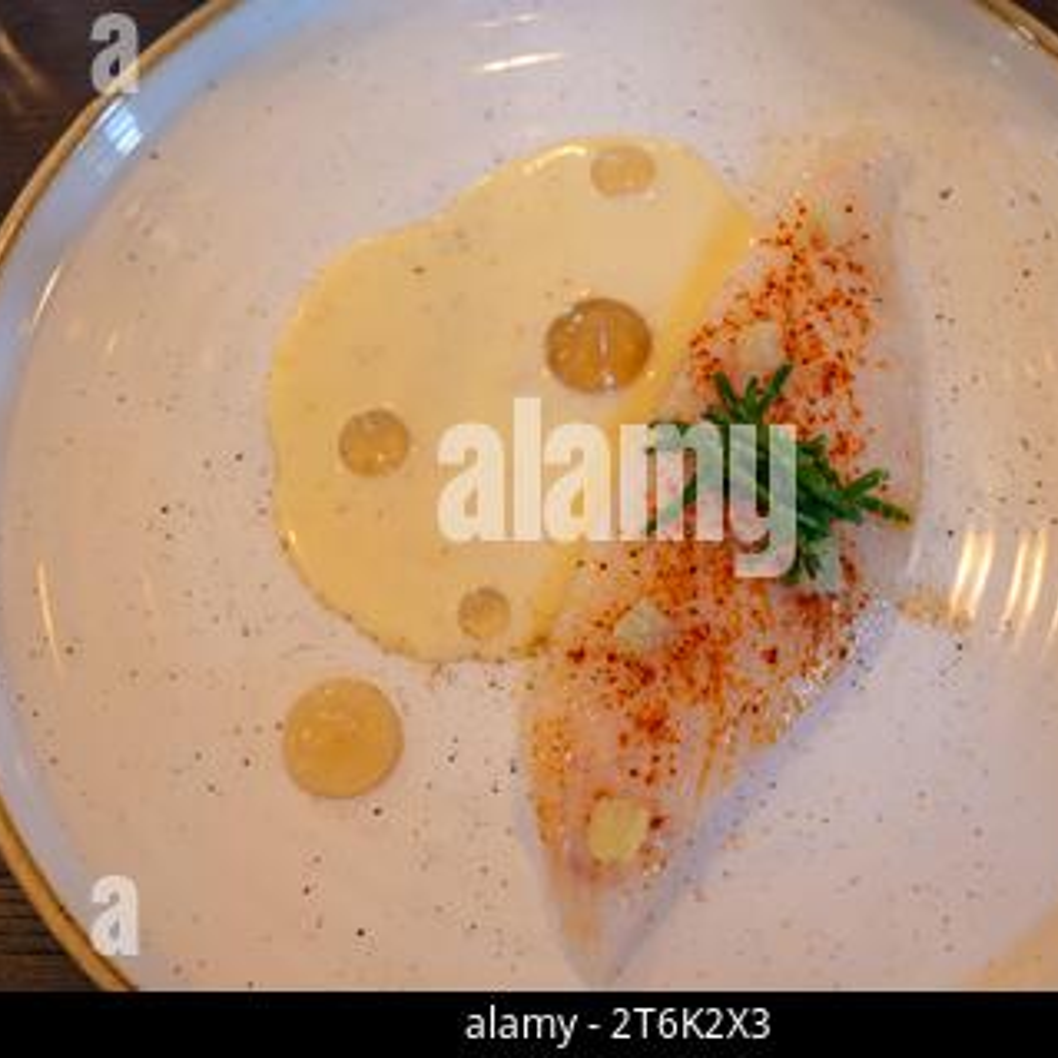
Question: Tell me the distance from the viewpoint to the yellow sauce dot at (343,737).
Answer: 37.3 cm

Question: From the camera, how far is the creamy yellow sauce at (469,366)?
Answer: 40.1 cm

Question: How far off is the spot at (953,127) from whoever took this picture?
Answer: 41.1 cm

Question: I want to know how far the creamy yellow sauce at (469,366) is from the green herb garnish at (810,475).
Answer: 7.8 cm

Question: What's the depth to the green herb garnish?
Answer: 37.7 cm

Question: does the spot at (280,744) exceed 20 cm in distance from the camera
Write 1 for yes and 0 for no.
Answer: 1

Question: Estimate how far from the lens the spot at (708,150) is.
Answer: 41.6 cm

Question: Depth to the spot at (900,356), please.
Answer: 39.9 cm

